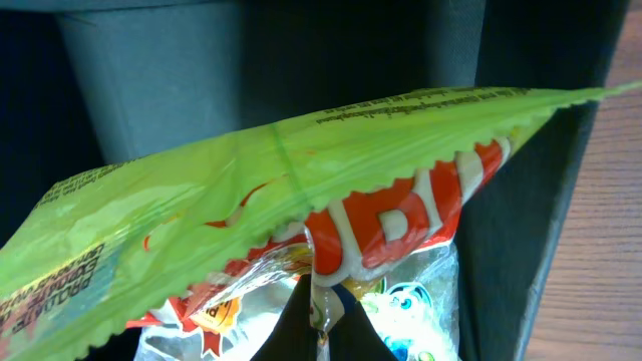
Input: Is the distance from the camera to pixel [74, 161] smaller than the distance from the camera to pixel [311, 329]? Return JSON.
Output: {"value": false}
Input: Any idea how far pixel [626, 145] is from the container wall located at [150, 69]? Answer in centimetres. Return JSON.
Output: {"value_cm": 22.6}
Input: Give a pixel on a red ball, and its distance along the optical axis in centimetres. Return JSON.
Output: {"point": null, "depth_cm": null}
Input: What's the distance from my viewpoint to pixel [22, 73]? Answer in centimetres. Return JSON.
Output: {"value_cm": 13.3}
